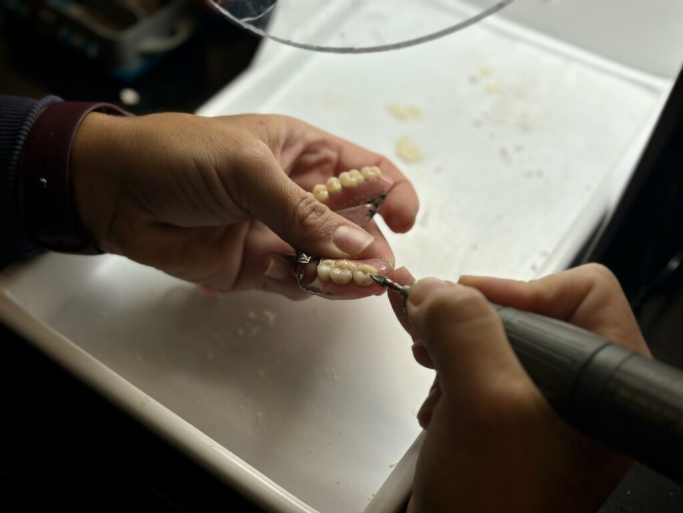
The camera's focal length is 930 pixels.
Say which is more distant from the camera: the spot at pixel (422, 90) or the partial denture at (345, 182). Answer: The spot at pixel (422, 90)
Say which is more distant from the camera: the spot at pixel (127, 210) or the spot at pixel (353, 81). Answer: The spot at pixel (353, 81)
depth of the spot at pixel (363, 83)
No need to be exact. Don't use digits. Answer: Fifty centimetres
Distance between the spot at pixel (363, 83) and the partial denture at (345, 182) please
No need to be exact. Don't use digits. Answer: Thirteen centimetres
